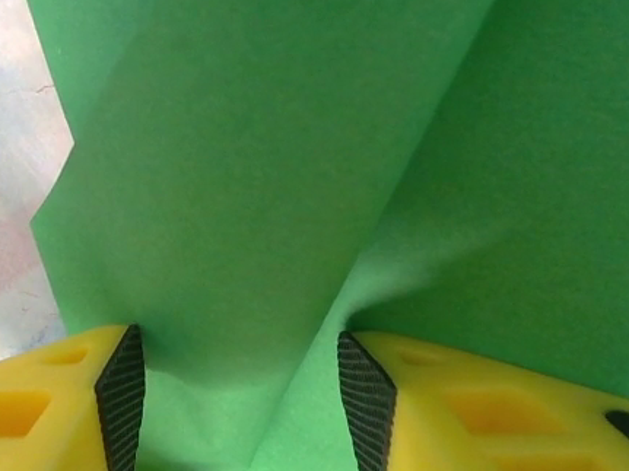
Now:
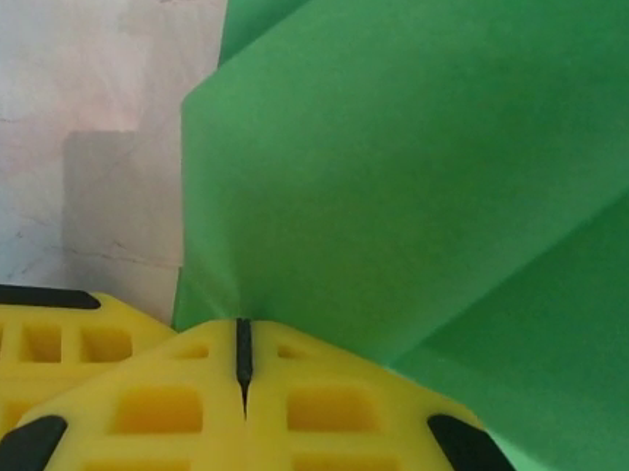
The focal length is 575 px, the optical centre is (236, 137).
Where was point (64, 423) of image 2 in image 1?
on the gripper
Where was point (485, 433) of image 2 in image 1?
on the gripper
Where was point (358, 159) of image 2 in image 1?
[192, 206]
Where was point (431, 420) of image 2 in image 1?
on the gripper
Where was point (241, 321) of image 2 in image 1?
on the gripper
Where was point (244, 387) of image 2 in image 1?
on the gripper
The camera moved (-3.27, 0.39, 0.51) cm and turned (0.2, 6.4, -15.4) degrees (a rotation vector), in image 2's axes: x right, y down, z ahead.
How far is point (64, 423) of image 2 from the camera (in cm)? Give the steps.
In image 1: it moves with the camera, so can't triangulate
Depth by eye ≈ 6.3 cm
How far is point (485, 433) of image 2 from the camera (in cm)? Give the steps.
In image 1: it moves with the camera, so can't triangulate
Depth by eye ≈ 5.9 cm
